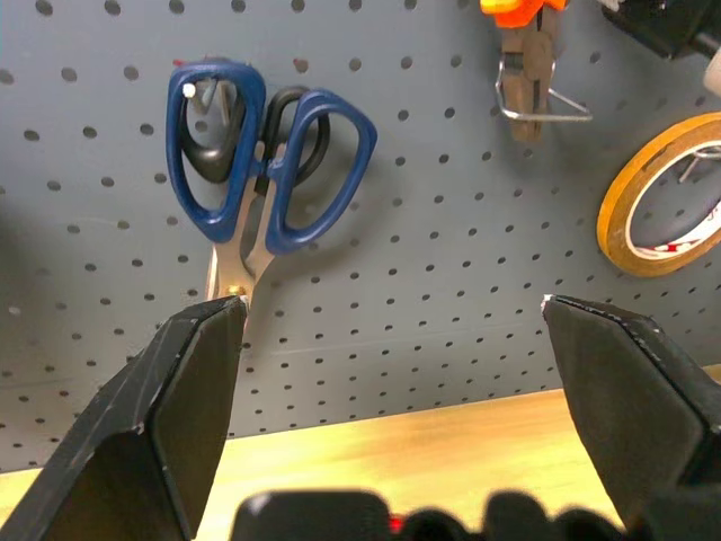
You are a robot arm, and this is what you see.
<question>Let me know the depth of the blue-handled scissors seen at <266, 159>. (Unit: m) Digits only.</question>
<answer>0.199</answer>
<question>How far is pixel <49, 193> from me, looking through this camera, in m? Digits only.</question>
<answer>0.215</answer>
<question>Which of pixel <568, 353> and pixel <52, 170> is at the front, depth-wise?</question>
<answer>pixel <568, 353></answer>
<question>Would you say pixel <326, 56> is behind pixel <117, 383>, depth-wise, from the camera's view?</question>
<answer>yes</answer>
<question>Not the pixel distance, the real one: how far is pixel <77, 257> from the blue-handled scissors seen at <266, 159>, in m? Digits only.</question>
<answer>0.125</answer>
<question>What's the straight distance from pixel <382, 188> over to pixel <568, 353>, in m? Digits only.</question>
<answer>0.163</answer>
